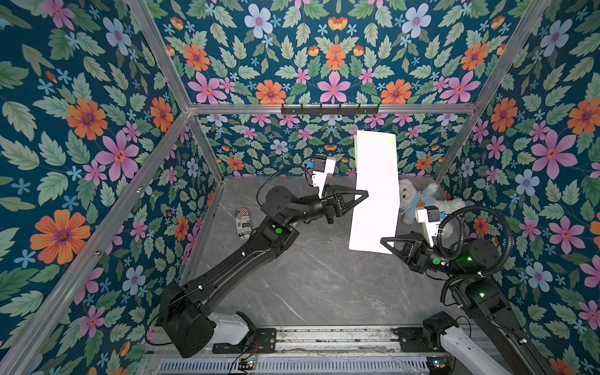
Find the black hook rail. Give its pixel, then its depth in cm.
(302, 110), 94.1 cm
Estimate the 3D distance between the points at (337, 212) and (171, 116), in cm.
78.5
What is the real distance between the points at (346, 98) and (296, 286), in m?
0.770
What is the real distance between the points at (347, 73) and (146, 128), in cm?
72.3
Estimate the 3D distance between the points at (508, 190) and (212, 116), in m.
1.197
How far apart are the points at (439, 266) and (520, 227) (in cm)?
49.7
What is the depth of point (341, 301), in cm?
83.2
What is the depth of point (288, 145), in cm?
111.1
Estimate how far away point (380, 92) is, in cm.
90.9
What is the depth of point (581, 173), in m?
0.594
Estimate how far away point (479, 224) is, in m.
0.975
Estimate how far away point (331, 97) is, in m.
0.931
